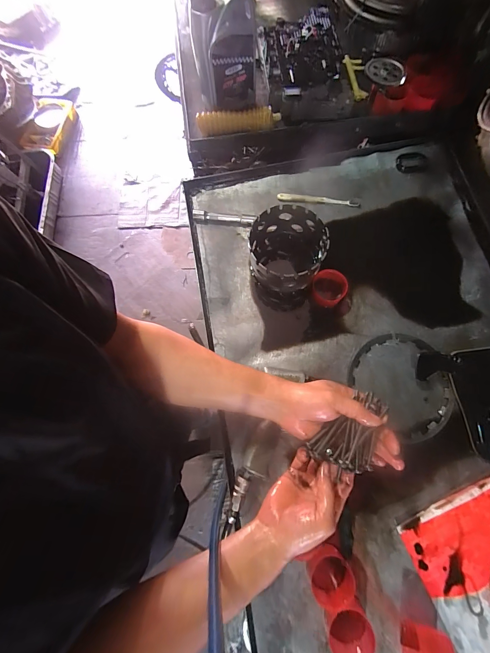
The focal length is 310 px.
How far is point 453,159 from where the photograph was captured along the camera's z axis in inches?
24.46

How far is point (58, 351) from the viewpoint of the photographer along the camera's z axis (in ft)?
0.856

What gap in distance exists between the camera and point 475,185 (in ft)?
2.079

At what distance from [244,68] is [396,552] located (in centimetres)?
94.8

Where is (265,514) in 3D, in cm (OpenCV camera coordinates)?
(2.8, 23.1, 41.8)

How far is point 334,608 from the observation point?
0.491m

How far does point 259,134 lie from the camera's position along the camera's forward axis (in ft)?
2.084

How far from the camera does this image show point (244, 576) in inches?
14.92

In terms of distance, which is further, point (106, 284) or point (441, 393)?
point (441, 393)

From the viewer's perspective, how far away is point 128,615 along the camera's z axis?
34.7cm

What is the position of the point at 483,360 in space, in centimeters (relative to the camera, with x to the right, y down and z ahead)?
(42.2, 5.3, 53.4)

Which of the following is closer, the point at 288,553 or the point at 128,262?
the point at 288,553

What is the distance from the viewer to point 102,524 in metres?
0.291

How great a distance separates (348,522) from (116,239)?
1630 mm

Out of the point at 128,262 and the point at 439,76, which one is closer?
the point at 439,76

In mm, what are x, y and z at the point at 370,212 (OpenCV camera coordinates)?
(283, -261, 650)

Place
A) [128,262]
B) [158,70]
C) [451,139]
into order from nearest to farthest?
[451,139] < [158,70] < [128,262]

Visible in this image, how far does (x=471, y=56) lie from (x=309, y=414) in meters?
0.604

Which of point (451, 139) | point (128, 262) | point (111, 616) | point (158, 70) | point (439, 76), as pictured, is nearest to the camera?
point (111, 616)

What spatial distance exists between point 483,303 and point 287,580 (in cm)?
61.6

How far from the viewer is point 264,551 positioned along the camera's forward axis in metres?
0.391

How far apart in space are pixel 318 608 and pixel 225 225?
0.696m

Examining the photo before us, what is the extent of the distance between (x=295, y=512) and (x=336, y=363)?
0.893ft
